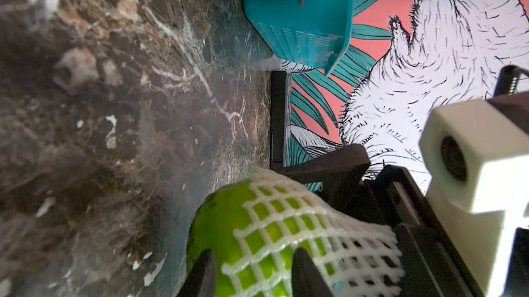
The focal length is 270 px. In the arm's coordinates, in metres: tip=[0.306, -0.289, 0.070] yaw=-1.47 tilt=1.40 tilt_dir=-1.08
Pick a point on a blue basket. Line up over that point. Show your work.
Blue basket: at (304, 28)
Spot straight below the gripper: (115, 244)
Offset right in the picture ~ 0.181 m
Offset up in the picture ~ 0.111 m
Picture right, in the arm's axes = (cos(yaw), sin(yaw)) = (cos(-1.47), sin(-1.47)) = (0.101, -0.995)
Picture up, in the arm's axes = (-sin(yaw), cos(yaw)) = (0.995, 0.101)
Move = offset right * picture right + offset up * picture up = 0.181 * (0.101, -0.995) + 0.111 * (0.995, 0.101) = (0.129, -0.169) m
New position = tip + move = (0.306, -0.289) + (0.129, -0.169) = (0.435, -0.458) m
Length of the move = sqrt(0.129**2 + (-0.169)**2) = 0.213 m
Lined up to begin with (within 0.02 m)? 0.213 >= 0.02, so no
